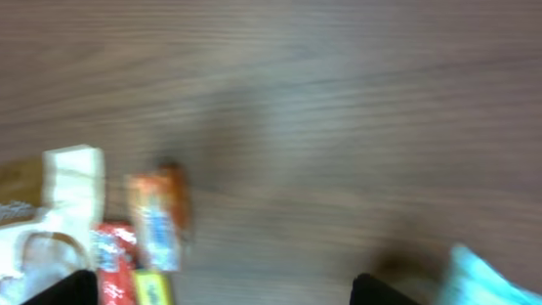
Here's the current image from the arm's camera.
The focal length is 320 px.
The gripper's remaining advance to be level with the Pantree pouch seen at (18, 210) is 16.0 centimetres.
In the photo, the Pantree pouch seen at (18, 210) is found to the left of the gripper.
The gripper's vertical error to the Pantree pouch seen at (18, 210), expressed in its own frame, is 7.2 centimetres down.
